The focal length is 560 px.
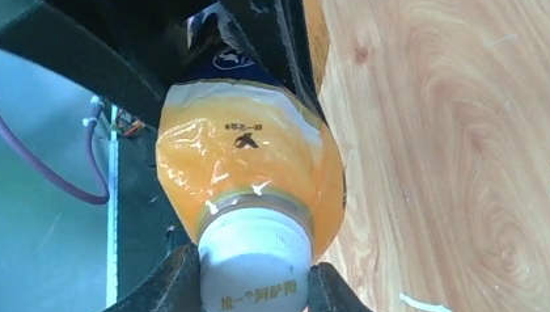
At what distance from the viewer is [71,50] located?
0.16 m

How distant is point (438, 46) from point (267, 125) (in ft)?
0.98

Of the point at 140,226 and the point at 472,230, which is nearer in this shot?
the point at 472,230

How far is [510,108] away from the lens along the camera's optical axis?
37.0 centimetres

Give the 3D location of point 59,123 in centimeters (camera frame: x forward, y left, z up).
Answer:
(60.3, 22.9, 3.3)

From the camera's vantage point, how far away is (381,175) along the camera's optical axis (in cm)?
39.0

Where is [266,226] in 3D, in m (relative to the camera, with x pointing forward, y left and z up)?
(0.140, 0.002, -0.018)

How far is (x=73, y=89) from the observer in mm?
619

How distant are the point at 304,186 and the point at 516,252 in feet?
0.72

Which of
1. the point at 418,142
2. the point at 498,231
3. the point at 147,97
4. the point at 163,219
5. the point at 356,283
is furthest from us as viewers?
the point at 163,219

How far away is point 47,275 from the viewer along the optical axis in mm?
498

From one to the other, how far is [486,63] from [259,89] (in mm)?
274

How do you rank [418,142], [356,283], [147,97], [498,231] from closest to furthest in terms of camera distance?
[147,97] < [498,231] < [356,283] < [418,142]

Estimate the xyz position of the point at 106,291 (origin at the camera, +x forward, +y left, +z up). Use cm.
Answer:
(45.5, 13.8, -11.1)

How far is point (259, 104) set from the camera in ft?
0.54

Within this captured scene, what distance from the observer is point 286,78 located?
0.19 meters

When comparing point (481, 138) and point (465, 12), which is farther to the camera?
point (465, 12)

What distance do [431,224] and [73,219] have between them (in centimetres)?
32.8

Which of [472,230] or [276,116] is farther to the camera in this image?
[472,230]

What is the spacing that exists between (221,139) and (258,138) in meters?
0.01

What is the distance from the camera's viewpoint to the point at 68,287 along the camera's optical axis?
0.48 metres

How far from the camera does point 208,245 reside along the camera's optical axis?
141 millimetres

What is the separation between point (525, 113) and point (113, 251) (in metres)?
0.34
